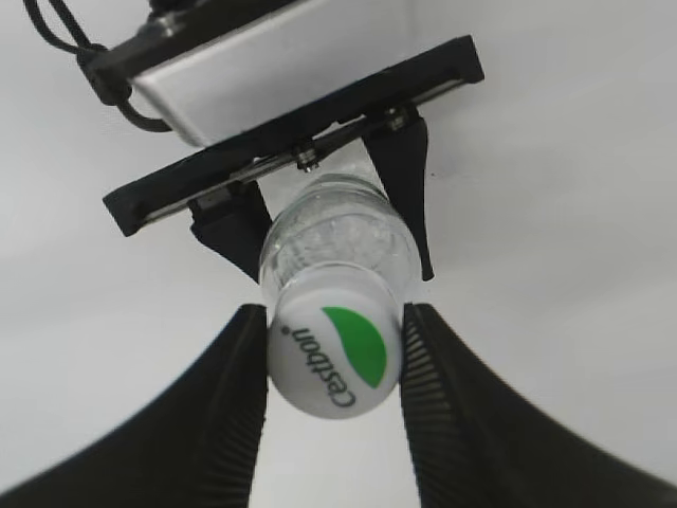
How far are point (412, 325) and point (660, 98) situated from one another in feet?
0.86

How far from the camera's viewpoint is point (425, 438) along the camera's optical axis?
0.10 metres

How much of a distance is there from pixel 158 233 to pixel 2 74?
0.421ft

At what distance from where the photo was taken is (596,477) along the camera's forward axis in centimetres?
5.9

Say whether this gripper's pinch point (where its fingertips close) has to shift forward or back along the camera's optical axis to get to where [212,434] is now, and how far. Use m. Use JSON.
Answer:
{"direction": "back", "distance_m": 0.049}

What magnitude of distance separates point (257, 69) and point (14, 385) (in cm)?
27.5

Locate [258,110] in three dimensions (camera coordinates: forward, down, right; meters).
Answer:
(0.123, -0.029, -0.020)

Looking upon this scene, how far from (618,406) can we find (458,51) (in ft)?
0.69

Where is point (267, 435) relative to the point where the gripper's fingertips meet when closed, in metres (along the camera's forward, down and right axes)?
(0.168, 0.086, -0.040)

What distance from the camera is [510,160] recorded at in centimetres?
29.1

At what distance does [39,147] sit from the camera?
29.9cm

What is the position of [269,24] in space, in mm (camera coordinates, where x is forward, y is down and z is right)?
(112, -45, -15)

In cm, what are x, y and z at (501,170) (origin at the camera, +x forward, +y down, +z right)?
(29.1, -3.6, 9.0)

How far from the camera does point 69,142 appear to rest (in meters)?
0.30

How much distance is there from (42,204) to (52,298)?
5.4 cm

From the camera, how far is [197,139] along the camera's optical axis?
124mm

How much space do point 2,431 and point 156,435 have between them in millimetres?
293

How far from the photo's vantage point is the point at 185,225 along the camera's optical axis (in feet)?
0.97

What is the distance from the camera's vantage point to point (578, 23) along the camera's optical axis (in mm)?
293

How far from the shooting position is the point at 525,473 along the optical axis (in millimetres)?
61

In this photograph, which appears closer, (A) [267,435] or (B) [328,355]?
(B) [328,355]

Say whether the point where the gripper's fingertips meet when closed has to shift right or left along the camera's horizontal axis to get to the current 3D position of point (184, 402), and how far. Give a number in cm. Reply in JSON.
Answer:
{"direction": "left", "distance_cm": 2.3}

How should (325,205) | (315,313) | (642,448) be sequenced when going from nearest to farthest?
(315,313) → (325,205) → (642,448)

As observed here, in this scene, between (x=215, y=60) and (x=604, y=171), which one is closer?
(x=215, y=60)

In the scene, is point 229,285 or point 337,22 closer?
point 337,22

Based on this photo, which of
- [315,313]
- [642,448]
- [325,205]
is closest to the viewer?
[315,313]

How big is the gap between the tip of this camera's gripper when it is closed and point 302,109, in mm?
85
